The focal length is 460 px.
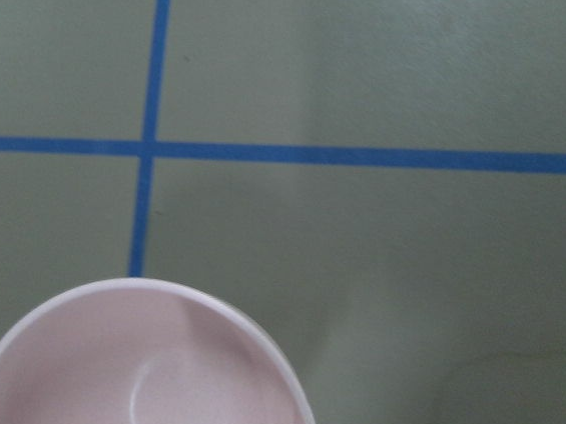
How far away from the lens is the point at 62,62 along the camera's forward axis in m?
0.285

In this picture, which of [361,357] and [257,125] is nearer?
[361,357]

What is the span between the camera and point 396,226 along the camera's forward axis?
0.237m

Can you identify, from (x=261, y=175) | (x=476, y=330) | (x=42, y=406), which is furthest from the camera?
(x=261, y=175)

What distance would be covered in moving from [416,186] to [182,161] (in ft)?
0.423

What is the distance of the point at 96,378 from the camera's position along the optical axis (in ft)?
0.612

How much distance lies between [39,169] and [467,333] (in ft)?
0.854

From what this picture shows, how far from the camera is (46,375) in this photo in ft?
0.567

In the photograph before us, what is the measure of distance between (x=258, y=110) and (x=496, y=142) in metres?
0.124

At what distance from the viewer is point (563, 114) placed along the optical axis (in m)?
0.226

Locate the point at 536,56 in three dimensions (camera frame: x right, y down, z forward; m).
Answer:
(0.126, -0.078, 0.231)

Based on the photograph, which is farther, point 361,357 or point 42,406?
point 361,357

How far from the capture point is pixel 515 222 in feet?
0.744

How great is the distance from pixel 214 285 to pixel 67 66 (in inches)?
6.54

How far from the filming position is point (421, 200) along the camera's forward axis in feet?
0.774

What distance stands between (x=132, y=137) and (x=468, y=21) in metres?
0.195

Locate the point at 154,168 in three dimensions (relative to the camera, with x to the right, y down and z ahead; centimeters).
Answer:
(-7.4, -2.5, 26.6)

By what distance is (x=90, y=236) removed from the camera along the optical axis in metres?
0.271

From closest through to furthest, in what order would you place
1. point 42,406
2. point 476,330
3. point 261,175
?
point 42,406 < point 476,330 < point 261,175

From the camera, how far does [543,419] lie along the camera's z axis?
217mm

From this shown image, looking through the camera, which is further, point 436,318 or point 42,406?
point 436,318

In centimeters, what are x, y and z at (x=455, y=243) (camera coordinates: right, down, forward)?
(8.5, 1.6, 23.1)

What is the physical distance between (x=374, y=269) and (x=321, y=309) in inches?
1.35
